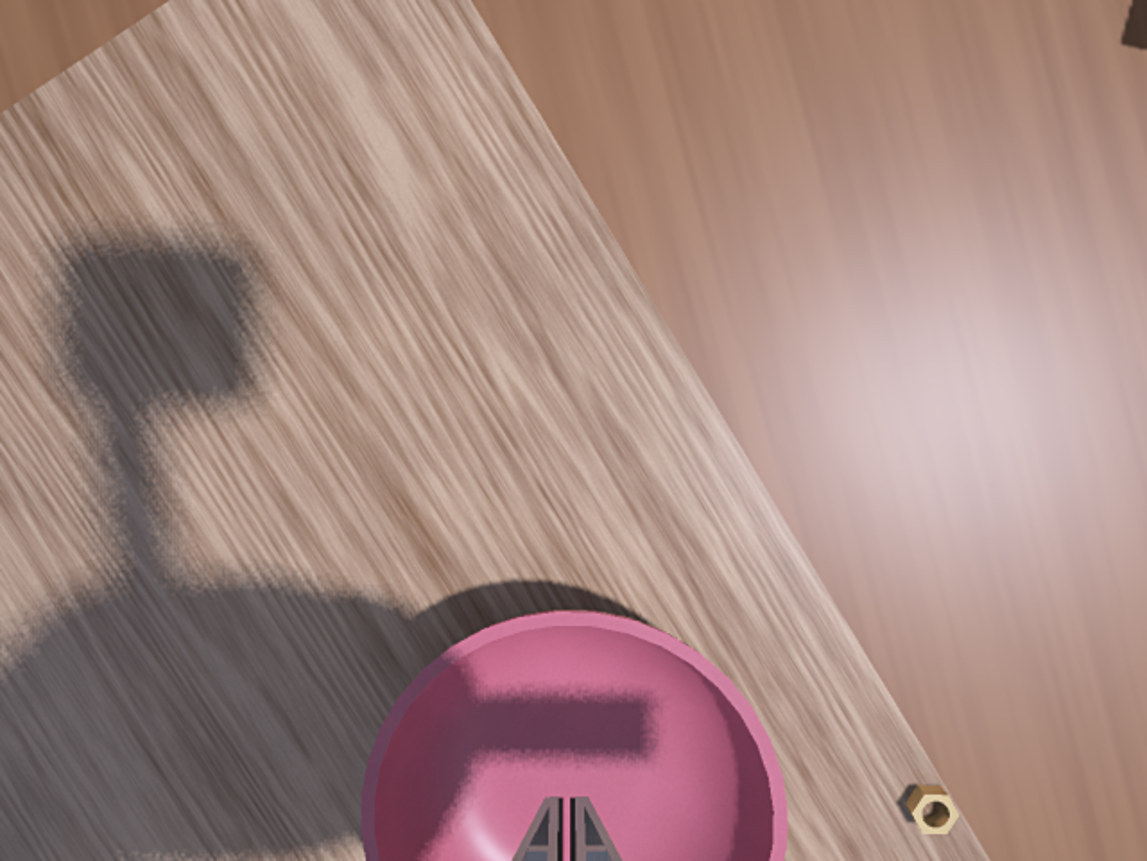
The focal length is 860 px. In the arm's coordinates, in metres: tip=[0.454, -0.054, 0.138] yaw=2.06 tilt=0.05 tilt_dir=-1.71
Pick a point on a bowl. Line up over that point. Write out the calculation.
Bowl: pixel (572, 738)
Where the gripper would land: (574, 719)
Offset right in the picture ≈ -0.001 m
Offset up in the picture ≈ -0.005 m
Picture right, in the arm's axes = (cos(yaw), sin(yaw)) = (cos(2.06), sin(2.06)) = (-0.470, 0.883)
Picture up, in the arm's axes = (-sin(yaw), cos(yaw)) = (-0.883, -0.470)
Move = offset right × picture right + offset up × picture up = -0.001 × (-0.470, 0.883) + (-0.005) × (-0.883, -0.470) = (0.005, 0.001) m
Target = tip + move = (0.454, -0.054) + (0.005, 0.001) = (0.459, -0.053) m
Length of the move = √(0.005² + 0.001²) = 0.005 m
Lined up before moving (within 0.02 m)? 0.005 < 0.02, so yes
